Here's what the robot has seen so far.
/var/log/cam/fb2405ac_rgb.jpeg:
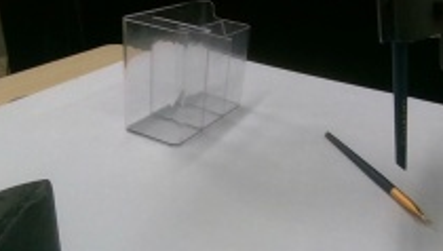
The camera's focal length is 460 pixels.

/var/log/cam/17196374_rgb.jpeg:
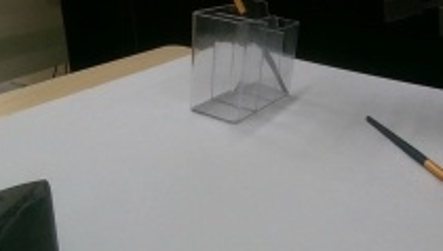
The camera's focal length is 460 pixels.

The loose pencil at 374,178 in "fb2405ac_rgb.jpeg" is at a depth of 37.2 cm.
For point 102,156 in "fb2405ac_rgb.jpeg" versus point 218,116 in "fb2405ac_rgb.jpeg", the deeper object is point 218,116 in "fb2405ac_rgb.jpeg".
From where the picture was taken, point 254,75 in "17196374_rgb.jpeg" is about 46.8 cm away.
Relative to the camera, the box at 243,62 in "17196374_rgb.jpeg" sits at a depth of 44.3 cm.
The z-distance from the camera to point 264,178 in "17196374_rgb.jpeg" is 36.9 cm.
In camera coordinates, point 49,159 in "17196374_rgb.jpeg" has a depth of 37.6 cm.
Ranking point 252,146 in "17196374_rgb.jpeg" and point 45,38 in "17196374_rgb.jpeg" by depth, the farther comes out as point 45,38 in "17196374_rgb.jpeg".
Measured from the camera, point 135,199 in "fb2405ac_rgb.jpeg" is 32.4 cm away.
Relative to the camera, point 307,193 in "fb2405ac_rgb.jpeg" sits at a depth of 35.0 cm.
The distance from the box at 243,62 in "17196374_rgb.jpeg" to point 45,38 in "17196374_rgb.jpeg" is 155.6 cm.
